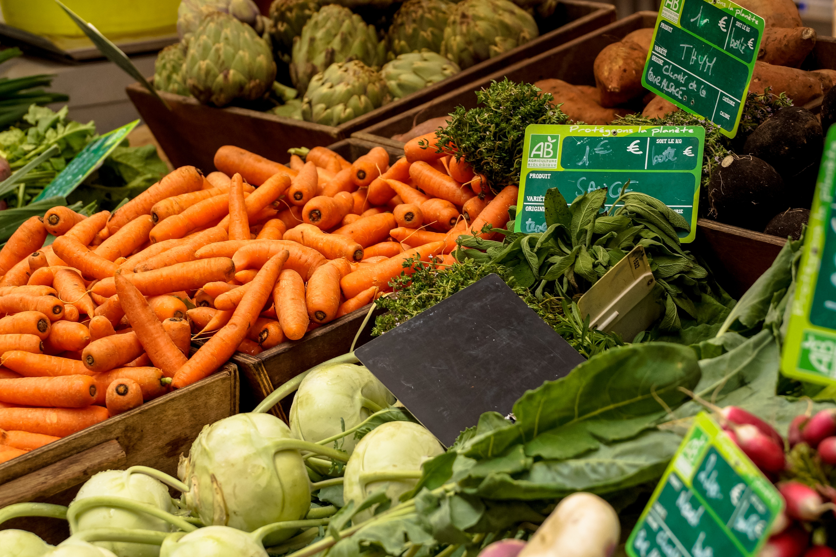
I want to know how far the small chalkboard price tag at (x=610, y=167) is from the sweet potato at (x=579, y=103). [cm] Format: JSON
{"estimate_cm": 27.1}
I want to know how far the green herb bunch at (x=499, y=130) is from the carrot with green stem at (x=233, y=327). [cm] Format: JSON
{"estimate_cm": 26.8}
I want to know how far the spot at (x=610, y=237) is from the green artichoke at (x=333, y=43). [cm] Format: JSON
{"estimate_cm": 62.4}
I want to know how far the spot at (x=539, y=465) is from the spot at (x=430, y=327). [cm] Format: JSON
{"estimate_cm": 16.4}
